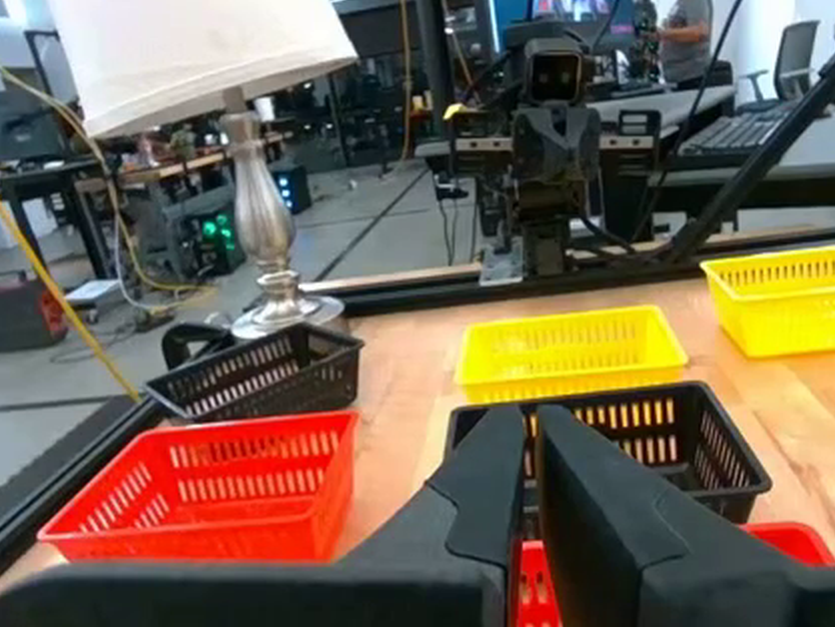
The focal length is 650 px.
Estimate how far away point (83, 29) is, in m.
0.518
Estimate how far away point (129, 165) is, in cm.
419.6
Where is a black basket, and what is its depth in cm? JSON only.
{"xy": [287, 389], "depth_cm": 50.8}
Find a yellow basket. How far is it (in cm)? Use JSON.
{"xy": [825, 299], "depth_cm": 49.3}
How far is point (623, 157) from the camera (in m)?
0.583
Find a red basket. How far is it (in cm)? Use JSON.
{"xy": [229, 491], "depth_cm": 43.1}
